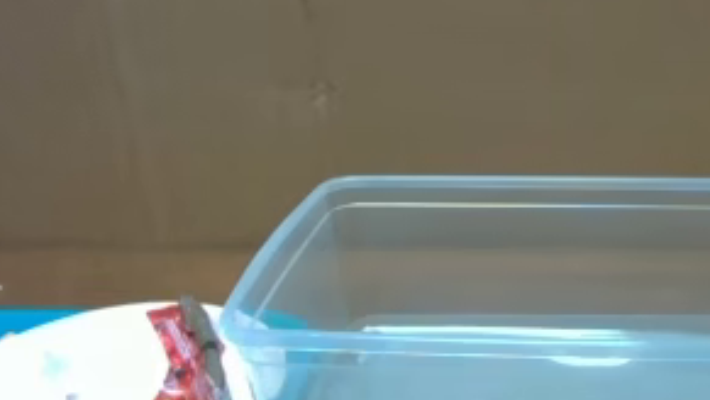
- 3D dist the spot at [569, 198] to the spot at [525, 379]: 18cm.
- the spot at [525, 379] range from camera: 29cm.
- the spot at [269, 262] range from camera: 37cm.
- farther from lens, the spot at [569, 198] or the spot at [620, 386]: The spot at [569, 198].
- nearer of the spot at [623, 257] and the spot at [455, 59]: The spot at [623, 257].
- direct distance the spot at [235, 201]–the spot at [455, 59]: 21cm.
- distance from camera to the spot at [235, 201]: 66cm.
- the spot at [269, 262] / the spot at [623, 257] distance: 21cm.
